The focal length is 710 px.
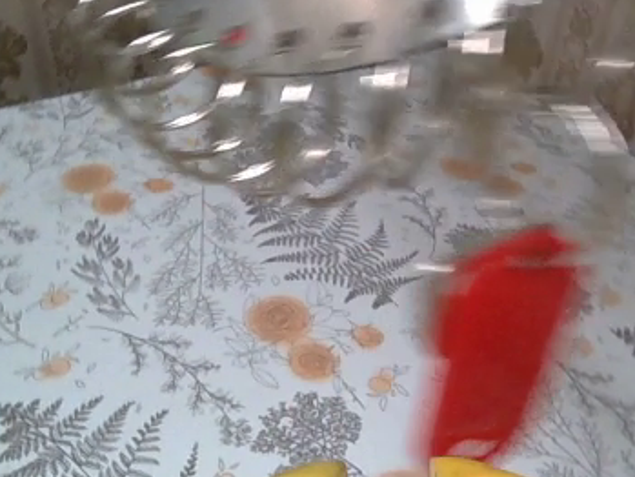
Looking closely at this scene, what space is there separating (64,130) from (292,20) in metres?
0.578

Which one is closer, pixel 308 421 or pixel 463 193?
pixel 308 421

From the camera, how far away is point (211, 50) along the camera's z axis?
4.14 inches

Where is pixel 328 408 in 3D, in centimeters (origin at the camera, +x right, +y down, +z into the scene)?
(0.7, 9.5, 40.1)

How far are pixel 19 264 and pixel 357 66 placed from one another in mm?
452

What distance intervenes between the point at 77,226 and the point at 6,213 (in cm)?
5.5

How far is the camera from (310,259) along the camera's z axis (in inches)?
19.83

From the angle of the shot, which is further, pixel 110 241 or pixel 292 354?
pixel 110 241

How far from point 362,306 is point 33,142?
0.327 m

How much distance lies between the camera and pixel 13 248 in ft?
1.650

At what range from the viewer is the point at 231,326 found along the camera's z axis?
1.475 feet

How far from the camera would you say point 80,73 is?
0.765m

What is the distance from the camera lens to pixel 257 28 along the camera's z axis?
10.0cm

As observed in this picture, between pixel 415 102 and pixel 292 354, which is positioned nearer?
pixel 415 102

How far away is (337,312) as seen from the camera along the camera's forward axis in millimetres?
462

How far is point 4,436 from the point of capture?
38.4 centimetres

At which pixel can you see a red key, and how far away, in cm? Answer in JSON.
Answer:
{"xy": [504, 341], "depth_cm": 9.9}

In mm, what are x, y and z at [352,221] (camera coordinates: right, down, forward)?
(27, -13, 541)
